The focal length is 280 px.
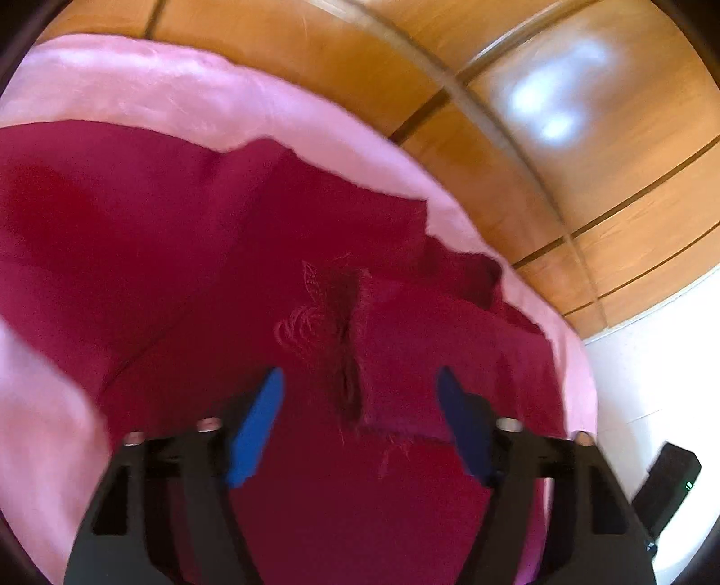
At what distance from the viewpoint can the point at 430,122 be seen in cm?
30.6

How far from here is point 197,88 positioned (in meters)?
0.19

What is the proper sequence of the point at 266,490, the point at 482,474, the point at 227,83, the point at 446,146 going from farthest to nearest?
the point at 446,146
the point at 227,83
the point at 266,490
the point at 482,474

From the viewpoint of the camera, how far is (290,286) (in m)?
0.15

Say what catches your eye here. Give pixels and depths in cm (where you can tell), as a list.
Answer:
- pink bedcover [134,98]
- sleeve [450,341]
- faint rose embroidery [301,325]: 14.5 cm

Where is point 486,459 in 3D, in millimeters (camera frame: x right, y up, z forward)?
(41, -52, 71)

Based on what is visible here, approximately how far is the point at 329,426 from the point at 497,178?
424mm

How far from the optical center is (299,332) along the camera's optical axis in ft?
0.47

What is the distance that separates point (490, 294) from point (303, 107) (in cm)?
30.7

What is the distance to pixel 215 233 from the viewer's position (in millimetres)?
131

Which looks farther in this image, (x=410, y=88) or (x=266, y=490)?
(x=410, y=88)

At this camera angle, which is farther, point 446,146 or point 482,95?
point 446,146

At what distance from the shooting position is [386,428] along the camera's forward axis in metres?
0.14

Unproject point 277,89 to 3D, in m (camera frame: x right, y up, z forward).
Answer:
(-0.098, 0.248, 0.251)

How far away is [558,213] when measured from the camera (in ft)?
1.34

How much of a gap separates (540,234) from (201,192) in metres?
0.57

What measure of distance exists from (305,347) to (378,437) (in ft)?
0.21

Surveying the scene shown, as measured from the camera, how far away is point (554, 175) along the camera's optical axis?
0.34 meters
